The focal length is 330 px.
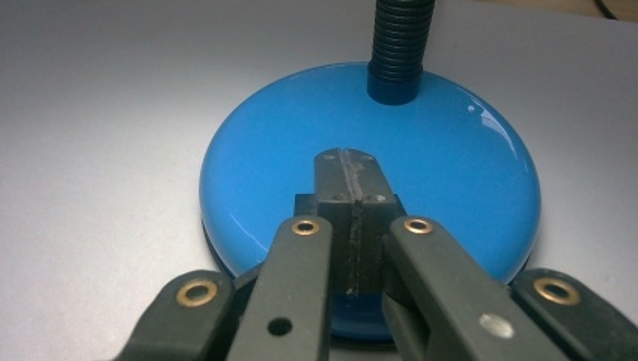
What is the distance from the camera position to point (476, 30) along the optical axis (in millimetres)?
245

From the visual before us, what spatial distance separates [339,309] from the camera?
0.293 feet

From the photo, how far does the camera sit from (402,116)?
0.477 feet

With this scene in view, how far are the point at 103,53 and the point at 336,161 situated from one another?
9.16 inches

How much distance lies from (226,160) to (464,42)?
195 millimetres

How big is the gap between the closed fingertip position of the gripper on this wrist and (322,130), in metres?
0.041

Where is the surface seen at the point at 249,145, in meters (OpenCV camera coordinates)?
(-0.029, -0.015, 0.138)

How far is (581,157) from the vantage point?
16.0 centimetres

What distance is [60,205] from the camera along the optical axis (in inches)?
5.90

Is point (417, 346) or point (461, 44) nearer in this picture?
point (417, 346)

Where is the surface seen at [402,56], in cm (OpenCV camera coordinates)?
(3.5, -5.1, 13.5)

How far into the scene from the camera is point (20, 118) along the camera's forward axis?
0.634 feet

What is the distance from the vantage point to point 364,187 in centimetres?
8.7

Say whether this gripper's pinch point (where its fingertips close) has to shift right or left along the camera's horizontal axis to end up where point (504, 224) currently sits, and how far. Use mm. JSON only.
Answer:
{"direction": "right", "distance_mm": 55}

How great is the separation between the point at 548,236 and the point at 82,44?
32.7 cm

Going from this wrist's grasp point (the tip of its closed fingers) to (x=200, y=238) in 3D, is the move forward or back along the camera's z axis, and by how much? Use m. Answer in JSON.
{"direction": "forward", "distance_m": 0.025}

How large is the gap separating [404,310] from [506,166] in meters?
0.086

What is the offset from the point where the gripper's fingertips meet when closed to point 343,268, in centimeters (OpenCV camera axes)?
(-0.3, 1.5, -3.3)

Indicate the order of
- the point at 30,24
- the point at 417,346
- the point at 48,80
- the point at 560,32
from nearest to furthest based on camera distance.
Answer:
the point at 417,346 → the point at 48,80 → the point at 560,32 → the point at 30,24

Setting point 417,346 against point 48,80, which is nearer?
point 417,346

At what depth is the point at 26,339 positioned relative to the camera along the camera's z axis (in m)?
0.113

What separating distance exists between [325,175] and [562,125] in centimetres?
15.5

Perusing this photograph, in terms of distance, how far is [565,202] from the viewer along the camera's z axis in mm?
143

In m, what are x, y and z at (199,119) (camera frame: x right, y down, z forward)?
(-0.068, -0.035, 0.188)

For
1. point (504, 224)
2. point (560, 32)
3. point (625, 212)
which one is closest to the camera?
point (504, 224)

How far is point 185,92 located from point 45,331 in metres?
0.142
